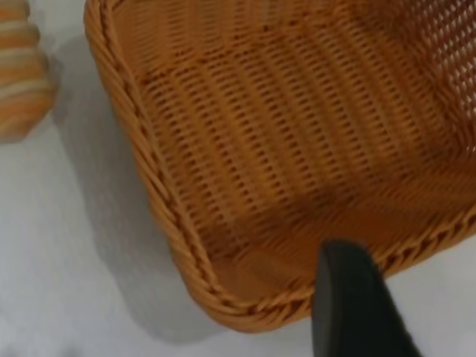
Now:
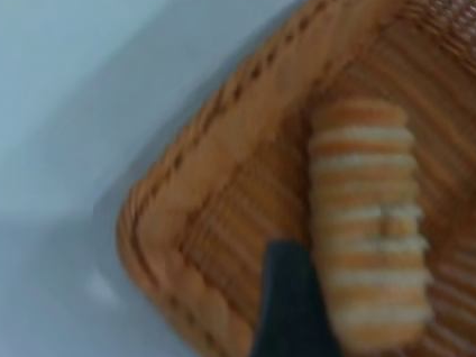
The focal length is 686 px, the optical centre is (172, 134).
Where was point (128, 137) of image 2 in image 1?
hidden
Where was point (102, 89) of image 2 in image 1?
out of view
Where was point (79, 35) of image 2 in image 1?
out of view
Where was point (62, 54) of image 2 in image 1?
out of view
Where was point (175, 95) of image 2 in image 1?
out of view
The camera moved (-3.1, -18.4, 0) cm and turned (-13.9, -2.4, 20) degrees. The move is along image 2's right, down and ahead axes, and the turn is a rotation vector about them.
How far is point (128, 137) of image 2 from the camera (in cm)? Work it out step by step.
In image 1: hidden, so can't triangulate
Estimated depth: about 43.1 cm
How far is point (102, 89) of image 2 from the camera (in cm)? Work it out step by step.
In image 1: out of view, so can't triangulate
Estimated depth: about 43.4 cm
